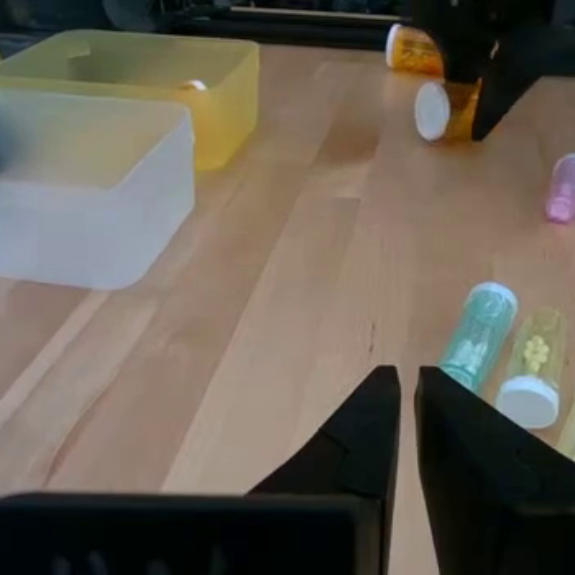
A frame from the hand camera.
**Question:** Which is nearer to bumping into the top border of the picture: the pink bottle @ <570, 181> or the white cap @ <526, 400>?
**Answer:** the pink bottle

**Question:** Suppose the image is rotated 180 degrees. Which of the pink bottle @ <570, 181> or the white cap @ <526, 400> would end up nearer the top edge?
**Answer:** the white cap

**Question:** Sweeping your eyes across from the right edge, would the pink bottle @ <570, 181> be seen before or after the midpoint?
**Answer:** before

